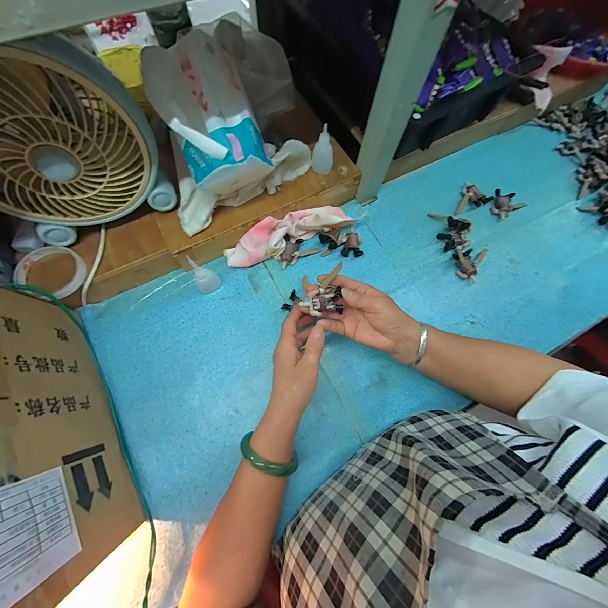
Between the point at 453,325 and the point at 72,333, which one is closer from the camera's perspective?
the point at 72,333

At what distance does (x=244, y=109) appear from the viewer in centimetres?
33.2

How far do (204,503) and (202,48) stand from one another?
1.906 ft

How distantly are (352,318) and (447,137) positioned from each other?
42.6 cm

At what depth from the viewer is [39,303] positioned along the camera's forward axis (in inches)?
13.59

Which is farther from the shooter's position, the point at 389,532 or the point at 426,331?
the point at 426,331

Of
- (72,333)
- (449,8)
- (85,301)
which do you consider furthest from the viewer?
(85,301)

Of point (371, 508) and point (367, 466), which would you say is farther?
point (367, 466)

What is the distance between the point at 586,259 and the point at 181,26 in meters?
0.82

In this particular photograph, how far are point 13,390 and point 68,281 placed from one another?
0.18m

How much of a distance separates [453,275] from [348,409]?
0.31m

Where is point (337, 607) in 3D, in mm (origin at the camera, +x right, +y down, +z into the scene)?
(24, 212, 183)

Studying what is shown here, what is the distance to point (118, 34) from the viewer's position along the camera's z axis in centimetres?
66.7

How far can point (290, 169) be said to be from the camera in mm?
443

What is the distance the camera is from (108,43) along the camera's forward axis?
2.203ft

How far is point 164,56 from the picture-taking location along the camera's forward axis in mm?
303

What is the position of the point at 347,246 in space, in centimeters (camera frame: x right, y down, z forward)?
(7.8, -10.4, 46.9)

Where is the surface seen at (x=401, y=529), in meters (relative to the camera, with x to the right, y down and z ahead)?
(0.073, 0.169, 0.196)

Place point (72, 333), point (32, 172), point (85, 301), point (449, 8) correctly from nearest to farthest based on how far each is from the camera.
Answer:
point (449, 8)
point (32, 172)
point (72, 333)
point (85, 301)

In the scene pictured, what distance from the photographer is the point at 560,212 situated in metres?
0.54

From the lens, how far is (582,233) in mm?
520

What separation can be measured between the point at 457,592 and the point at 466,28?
0.69m

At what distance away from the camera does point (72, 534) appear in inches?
9.64
